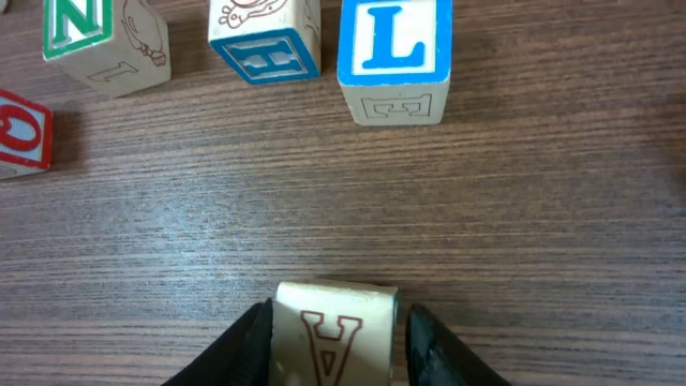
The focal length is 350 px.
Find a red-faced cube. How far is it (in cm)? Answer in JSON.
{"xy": [25, 116], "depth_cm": 14.3}
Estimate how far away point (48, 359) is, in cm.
13.4
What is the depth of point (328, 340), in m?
0.09
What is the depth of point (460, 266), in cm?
11.1
